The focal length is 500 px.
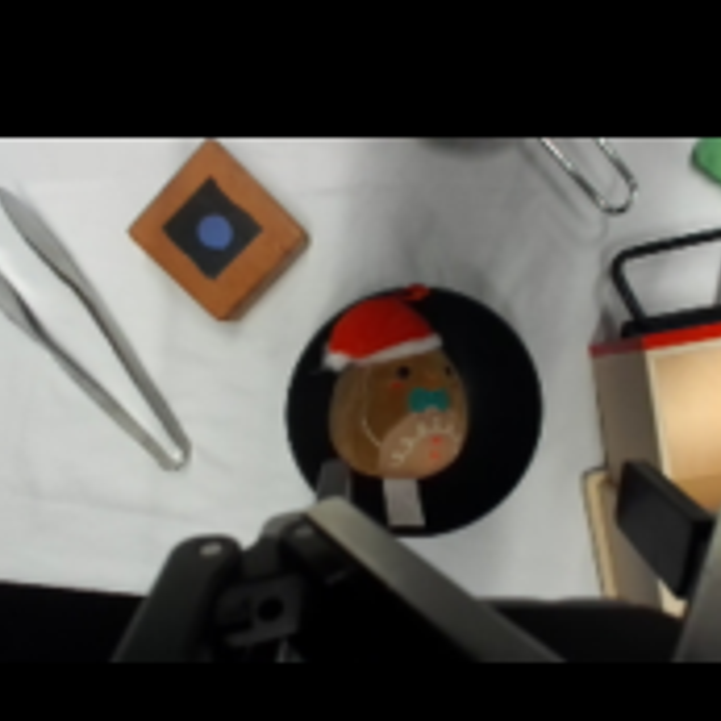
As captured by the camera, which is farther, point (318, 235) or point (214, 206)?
point (318, 235)

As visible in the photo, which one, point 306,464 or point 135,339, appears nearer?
point 306,464

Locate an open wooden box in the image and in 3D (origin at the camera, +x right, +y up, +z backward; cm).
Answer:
(718, 402), at (28.8, -3.3, -38.9)

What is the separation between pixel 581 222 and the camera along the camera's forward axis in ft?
1.27

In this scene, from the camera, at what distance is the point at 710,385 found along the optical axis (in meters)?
0.39

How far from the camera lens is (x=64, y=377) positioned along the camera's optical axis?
413 mm

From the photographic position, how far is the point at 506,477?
0.35 m

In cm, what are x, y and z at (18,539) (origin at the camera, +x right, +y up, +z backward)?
(-28.7, -15.2, -42.6)

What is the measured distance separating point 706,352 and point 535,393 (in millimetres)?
165

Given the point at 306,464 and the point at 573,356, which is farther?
the point at 573,356

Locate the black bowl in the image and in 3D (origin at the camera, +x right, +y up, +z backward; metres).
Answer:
[502, 352], at (0.099, 0.006, -0.351)

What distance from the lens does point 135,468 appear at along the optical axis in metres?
0.42

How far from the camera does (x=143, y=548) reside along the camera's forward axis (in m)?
0.42

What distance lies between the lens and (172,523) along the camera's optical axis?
1.379ft

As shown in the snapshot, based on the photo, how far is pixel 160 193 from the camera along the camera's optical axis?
36.2cm

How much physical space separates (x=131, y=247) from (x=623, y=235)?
14.82 inches

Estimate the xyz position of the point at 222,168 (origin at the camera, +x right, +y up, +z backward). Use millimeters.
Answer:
(-92, 129, -359)

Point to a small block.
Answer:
(218, 227)

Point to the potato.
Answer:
(402, 410)

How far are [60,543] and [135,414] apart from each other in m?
0.13

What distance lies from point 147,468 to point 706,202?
48.7cm
